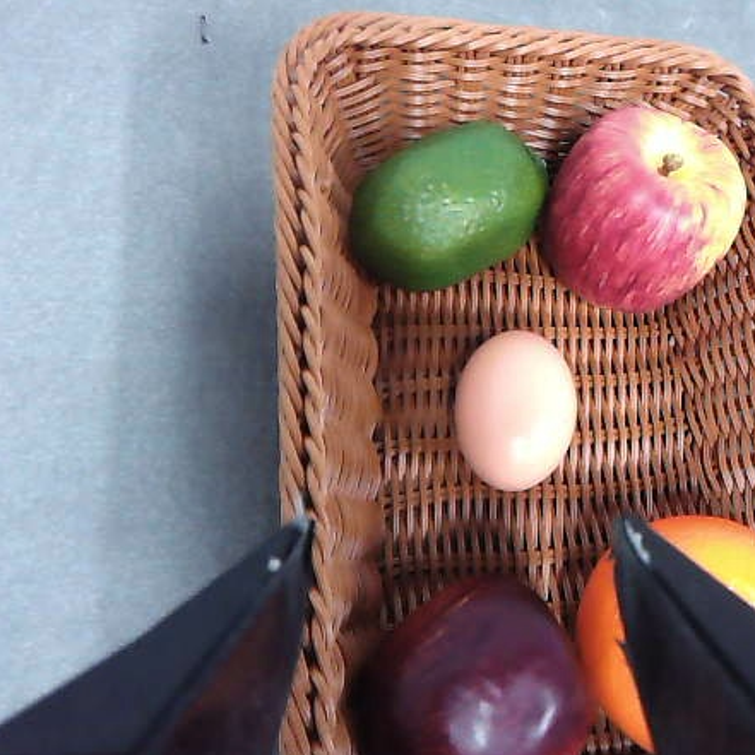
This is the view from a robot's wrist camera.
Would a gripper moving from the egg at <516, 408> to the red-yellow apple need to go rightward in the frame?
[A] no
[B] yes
B
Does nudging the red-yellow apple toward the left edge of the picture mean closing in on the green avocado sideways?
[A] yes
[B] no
A
